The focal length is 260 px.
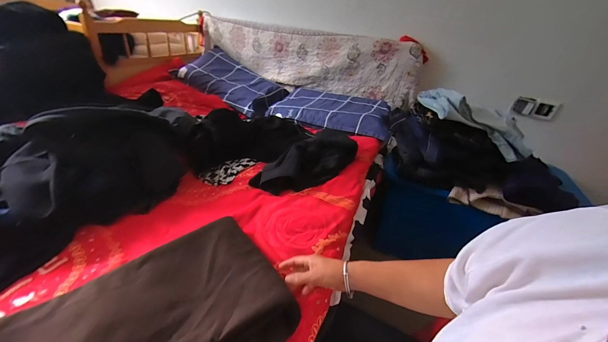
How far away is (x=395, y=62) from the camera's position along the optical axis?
1.23 m

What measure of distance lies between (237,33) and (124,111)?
40.33 inches

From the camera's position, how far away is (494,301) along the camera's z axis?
238mm

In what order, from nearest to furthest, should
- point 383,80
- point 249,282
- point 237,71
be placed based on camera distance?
1. point 249,282
2. point 383,80
3. point 237,71

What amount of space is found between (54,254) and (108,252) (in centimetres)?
11.1

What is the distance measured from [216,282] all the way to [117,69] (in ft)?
4.41

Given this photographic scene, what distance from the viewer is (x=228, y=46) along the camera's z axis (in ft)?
5.31

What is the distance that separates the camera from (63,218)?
1.977 feet

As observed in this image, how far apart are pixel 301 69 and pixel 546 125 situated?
3.919 ft

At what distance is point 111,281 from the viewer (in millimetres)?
462

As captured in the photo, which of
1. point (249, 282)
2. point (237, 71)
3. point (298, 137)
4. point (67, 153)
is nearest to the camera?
point (249, 282)

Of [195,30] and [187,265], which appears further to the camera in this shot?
[195,30]

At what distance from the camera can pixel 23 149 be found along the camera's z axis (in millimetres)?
700

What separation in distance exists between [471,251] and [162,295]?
1.596 ft

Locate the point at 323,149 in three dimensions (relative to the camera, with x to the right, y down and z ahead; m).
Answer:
(0.070, -0.078, 0.920)

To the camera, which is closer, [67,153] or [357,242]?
[67,153]

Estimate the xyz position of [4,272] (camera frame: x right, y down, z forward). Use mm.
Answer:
(-602, 204, 516)

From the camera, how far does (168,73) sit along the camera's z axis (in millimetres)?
1471

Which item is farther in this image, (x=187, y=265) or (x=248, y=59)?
(x=248, y=59)

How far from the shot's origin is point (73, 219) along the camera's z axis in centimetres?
61.7

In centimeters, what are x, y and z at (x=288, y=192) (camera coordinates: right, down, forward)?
(-4.5, 6.6, 78.0)

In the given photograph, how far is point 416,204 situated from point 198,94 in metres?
1.22

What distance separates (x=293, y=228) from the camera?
25.41 inches
